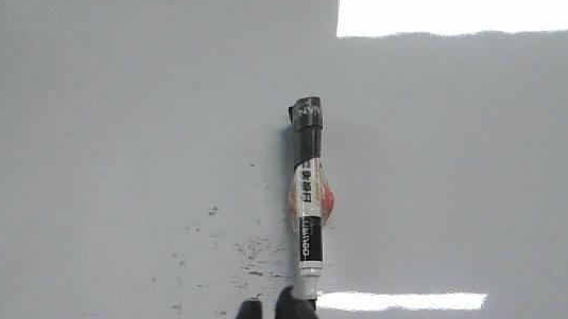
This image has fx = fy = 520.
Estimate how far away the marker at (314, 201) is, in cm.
35.1
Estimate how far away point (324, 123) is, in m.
0.36
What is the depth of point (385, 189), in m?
0.35
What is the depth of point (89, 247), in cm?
34.2
